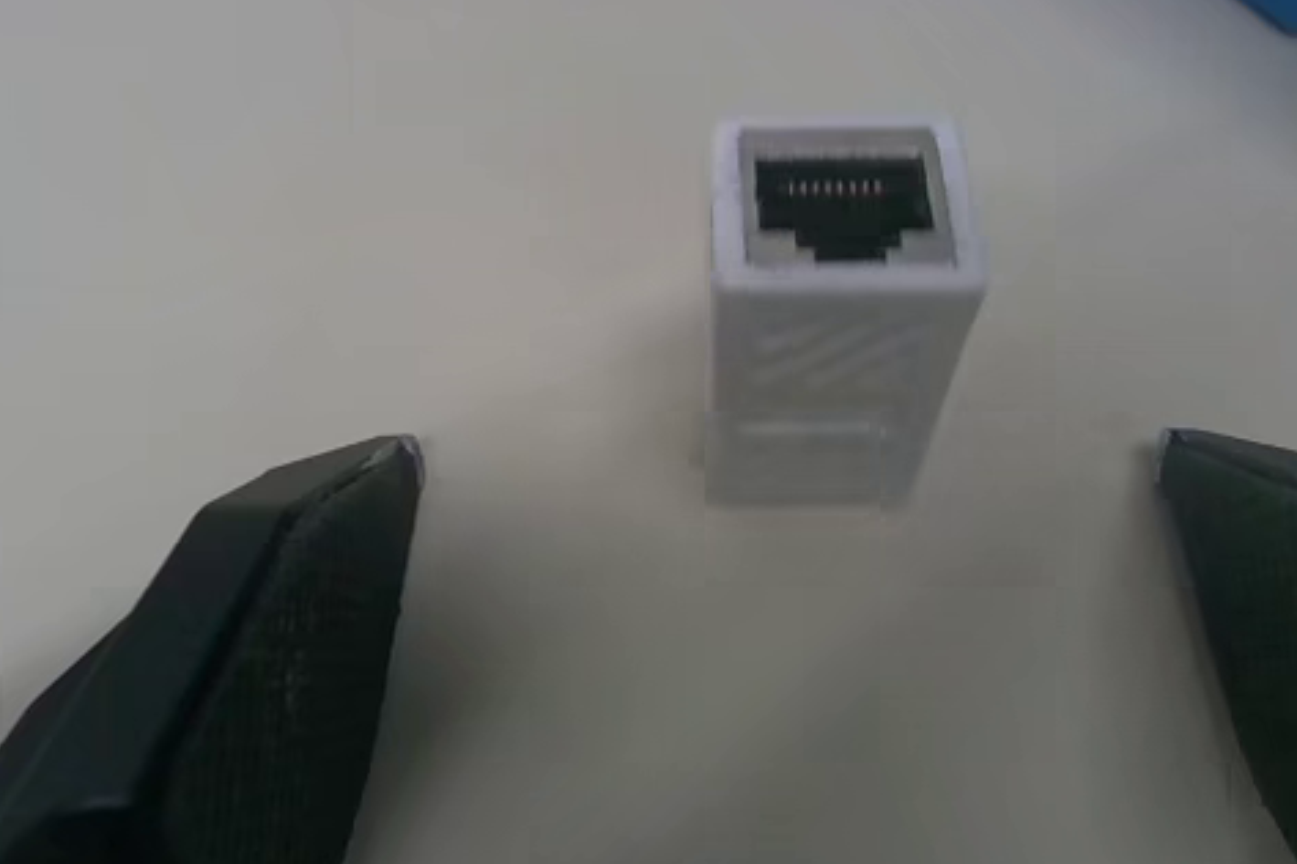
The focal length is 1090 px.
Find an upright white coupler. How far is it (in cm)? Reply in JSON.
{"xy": [845, 305], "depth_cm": 8.1}
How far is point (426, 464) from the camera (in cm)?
10.4
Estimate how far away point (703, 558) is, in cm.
10.0
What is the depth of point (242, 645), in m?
0.064
